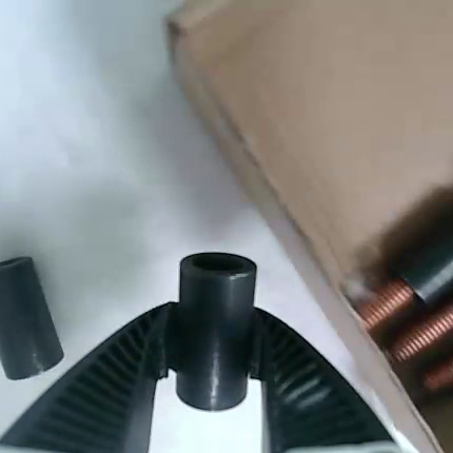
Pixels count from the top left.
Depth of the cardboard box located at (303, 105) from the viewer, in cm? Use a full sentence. The depth of the cardboard box located at (303, 105) is 14.4 centimetres.
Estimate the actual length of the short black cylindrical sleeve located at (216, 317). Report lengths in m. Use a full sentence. The maximum extent of the short black cylindrical sleeve located at (216, 317) is roughly 0.042 metres.
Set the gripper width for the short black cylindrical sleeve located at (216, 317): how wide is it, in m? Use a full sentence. Measured across, the short black cylindrical sleeve located at (216, 317) comes to 0.020 metres.
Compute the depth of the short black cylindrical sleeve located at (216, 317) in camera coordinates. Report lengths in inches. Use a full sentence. From the lens, the short black cylindrical sleeve located at (216, 317) is about 4.6 inches away.
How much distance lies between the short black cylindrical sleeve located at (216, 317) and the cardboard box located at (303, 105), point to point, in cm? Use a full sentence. The cardboard box located at (303, 105) lies at a distance from the short black cylindrical sleeve located at (216, 317) of about 7.1 centimetres.
